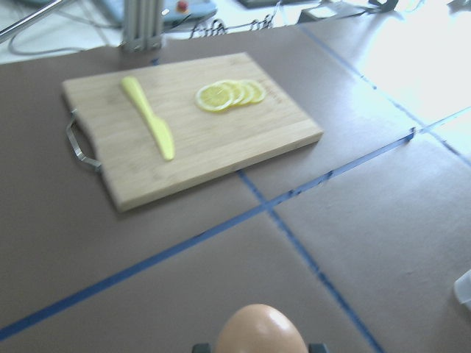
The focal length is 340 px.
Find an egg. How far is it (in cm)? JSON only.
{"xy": [257, 329], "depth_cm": 14.9}
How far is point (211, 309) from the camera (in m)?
0.34
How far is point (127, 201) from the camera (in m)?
0.39
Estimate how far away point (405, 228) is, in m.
0.47
